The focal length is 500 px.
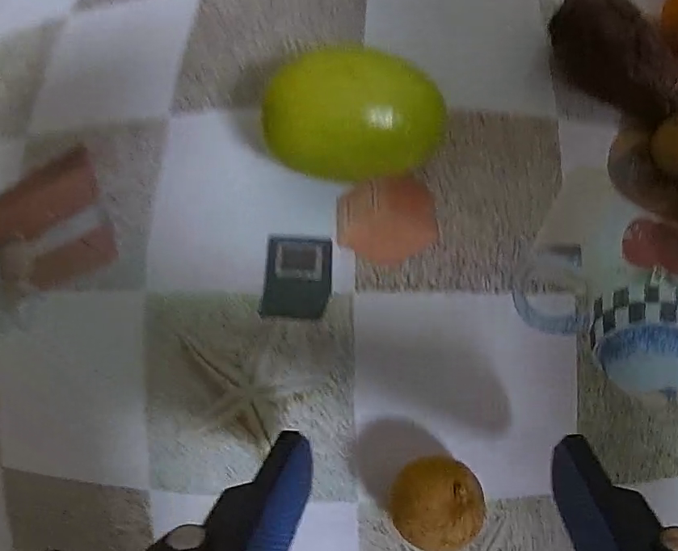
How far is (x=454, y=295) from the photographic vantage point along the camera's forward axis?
0.471 feet

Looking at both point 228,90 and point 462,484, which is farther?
point 228,90

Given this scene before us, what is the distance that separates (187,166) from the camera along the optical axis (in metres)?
0.16

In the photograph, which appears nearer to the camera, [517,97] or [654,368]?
[654,368]

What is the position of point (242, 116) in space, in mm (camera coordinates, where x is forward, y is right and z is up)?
(160, -34, 53)

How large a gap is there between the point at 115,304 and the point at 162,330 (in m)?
0.02

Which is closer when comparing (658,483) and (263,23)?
(658,483)

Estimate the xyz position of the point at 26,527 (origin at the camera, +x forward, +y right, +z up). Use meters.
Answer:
(0.140, -0.121, -0.087)

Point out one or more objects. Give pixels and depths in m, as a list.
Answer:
- small yellow-brown fruit (437, 503): 0.113 m

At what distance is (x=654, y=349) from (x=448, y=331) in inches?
2.74

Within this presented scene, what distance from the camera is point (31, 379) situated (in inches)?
5.85

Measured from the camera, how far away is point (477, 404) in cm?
13.7

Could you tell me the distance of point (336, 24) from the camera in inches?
6.51

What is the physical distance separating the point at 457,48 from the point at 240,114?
0.08 meters

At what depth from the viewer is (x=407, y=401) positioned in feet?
0.46

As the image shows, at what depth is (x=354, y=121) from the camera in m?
0.12

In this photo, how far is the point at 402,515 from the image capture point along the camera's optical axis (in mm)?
116

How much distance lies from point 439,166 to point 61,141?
0.460ft
